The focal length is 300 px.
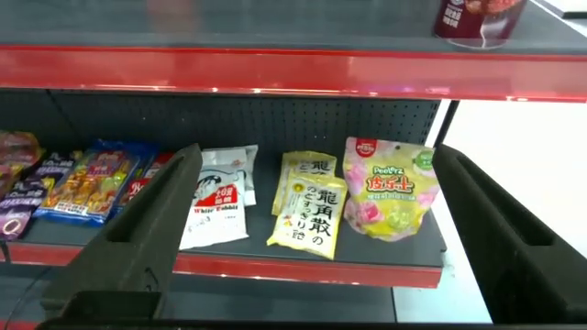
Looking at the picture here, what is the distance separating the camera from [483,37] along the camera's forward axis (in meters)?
0.26

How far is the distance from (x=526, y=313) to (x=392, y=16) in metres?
0.33

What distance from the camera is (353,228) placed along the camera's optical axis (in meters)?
0.63

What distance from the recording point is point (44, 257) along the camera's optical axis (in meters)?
0.62

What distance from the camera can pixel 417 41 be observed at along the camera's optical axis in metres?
0.28

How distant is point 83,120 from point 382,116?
0.74 m

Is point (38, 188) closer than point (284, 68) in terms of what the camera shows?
No

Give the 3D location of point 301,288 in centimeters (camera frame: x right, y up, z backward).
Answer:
(2.2, -38.3, -94.5)

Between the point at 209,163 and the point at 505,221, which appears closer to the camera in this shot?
the point at 505,221

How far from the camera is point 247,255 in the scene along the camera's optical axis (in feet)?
1.93

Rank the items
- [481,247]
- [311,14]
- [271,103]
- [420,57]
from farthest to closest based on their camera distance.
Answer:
[271,103] > [311,14] > [420,57] > [481,247]

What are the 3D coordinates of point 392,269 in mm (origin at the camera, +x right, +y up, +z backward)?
(187, -197, -576)

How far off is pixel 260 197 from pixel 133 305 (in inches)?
24.66

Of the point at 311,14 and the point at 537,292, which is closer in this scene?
the point at 537,292

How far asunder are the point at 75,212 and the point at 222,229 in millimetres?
318

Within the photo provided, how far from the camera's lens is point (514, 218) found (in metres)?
0.09

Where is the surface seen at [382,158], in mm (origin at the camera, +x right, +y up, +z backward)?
(154, 14, -528)

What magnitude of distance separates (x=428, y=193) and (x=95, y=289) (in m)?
0.55

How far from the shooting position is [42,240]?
0.62 m

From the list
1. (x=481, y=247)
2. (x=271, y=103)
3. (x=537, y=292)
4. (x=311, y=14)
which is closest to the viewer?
(x=537, y=292)

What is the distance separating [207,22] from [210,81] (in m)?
0.09

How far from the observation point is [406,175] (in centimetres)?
52.3

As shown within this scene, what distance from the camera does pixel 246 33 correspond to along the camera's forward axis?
0.975ft
